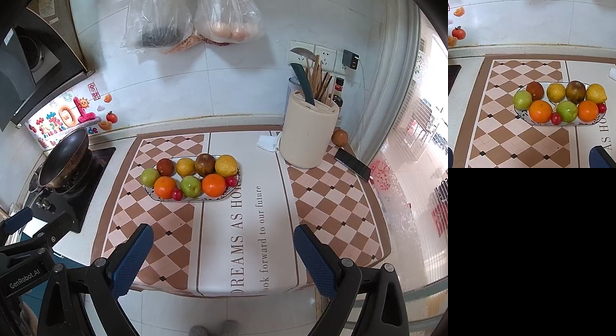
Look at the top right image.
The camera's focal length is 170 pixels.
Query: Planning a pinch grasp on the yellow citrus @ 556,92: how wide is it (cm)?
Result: Roughly 5.5 centimetres
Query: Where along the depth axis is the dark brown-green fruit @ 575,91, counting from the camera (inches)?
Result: Roughly 18.0 inches
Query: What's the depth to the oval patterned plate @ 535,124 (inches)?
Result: Roughly 17.8 inches
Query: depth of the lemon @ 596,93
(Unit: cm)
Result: Roughly 43.9 centimetres
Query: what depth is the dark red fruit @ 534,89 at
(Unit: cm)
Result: Roughly 47.5 centimetres
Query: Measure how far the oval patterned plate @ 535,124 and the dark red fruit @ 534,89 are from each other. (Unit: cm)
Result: Roughly 9.9 centimetres
